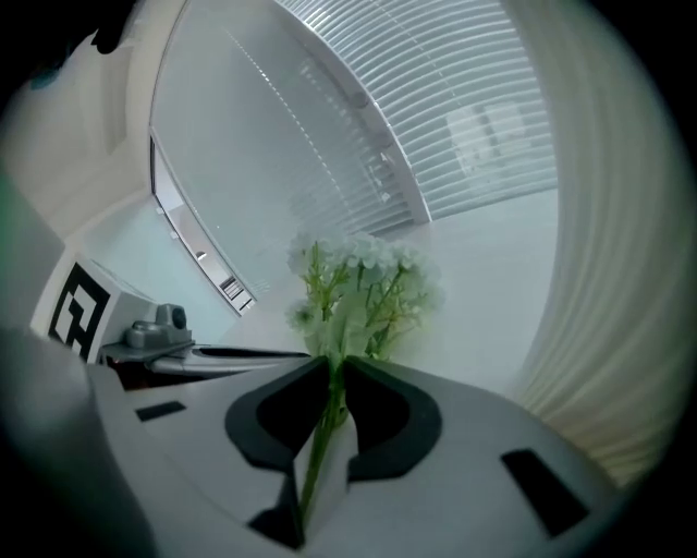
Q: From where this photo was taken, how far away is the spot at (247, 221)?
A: 24.3 in
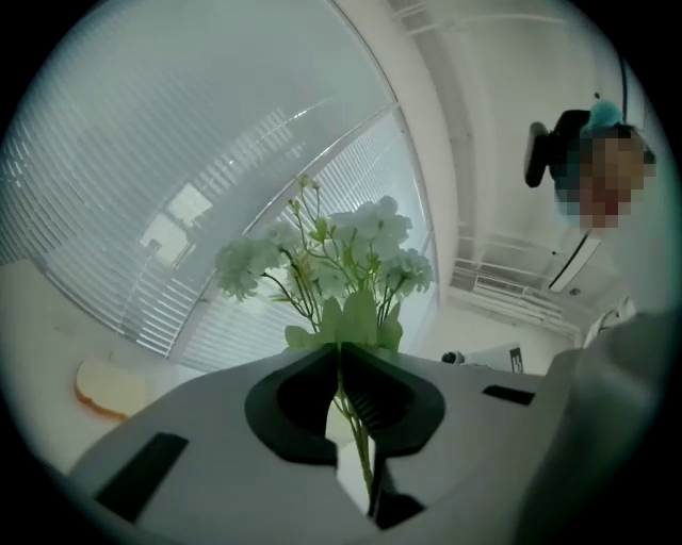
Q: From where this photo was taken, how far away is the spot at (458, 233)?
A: 100.8 in
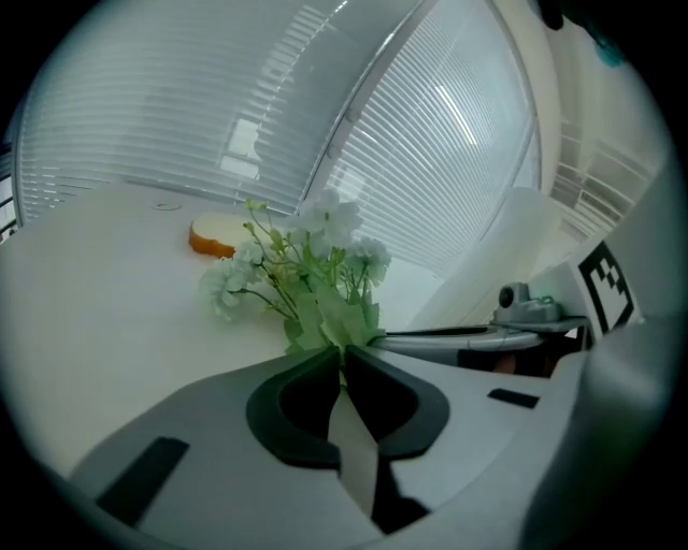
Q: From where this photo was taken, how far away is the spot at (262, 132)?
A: 9.6 in
